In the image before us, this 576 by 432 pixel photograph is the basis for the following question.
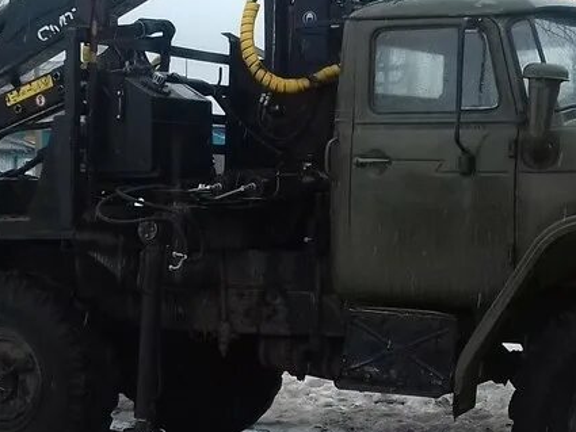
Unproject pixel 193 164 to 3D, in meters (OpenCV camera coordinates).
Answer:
(-0.57, -0.31, 8.78)

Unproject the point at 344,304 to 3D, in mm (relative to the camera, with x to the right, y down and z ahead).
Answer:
(303, 473, 7845)

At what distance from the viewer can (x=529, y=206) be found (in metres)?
7.21

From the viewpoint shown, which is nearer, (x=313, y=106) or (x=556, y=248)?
(x=556, y=248)

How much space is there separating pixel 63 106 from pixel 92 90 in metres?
0.39

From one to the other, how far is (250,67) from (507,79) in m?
1.65

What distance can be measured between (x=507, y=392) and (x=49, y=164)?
4.54 m

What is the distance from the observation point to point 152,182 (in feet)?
28.4

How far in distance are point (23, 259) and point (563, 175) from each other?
3.51m

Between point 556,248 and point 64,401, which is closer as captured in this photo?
point 556,248

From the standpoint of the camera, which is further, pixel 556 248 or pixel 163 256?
pixel 163 256

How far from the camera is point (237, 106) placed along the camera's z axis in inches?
348

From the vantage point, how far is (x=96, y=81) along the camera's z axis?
8.55m

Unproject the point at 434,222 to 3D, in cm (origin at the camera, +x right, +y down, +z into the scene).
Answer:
(74, 3, 745)

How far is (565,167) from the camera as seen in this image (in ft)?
23.5

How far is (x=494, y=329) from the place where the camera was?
22.9ft

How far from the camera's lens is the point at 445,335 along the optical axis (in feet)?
24.4

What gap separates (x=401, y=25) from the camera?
7.62m

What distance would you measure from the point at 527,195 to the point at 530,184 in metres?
0.05

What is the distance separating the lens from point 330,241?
7933 millimetres

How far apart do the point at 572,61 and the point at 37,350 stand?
3.42 m
